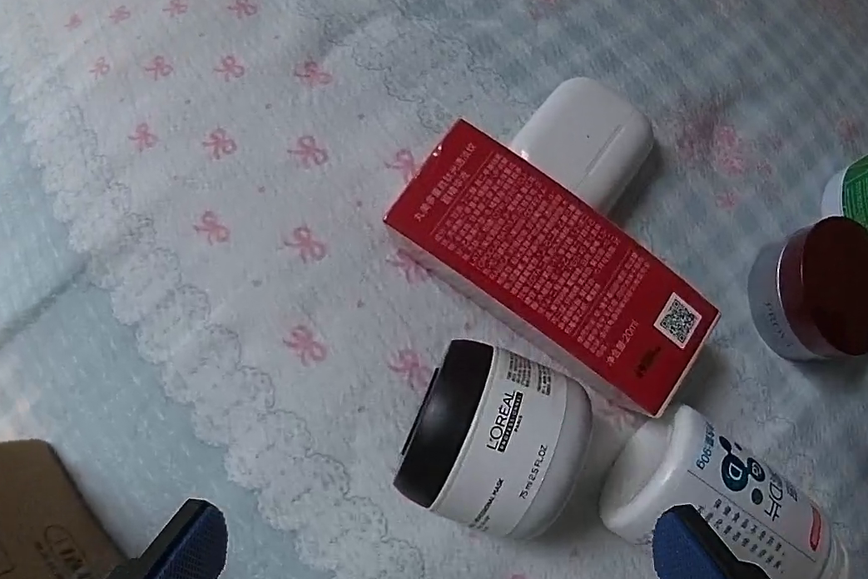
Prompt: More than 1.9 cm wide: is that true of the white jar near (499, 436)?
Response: yep

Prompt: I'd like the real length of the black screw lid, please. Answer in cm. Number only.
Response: 4.9

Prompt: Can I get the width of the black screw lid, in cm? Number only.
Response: 1.5

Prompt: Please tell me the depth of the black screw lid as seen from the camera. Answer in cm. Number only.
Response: 13.6

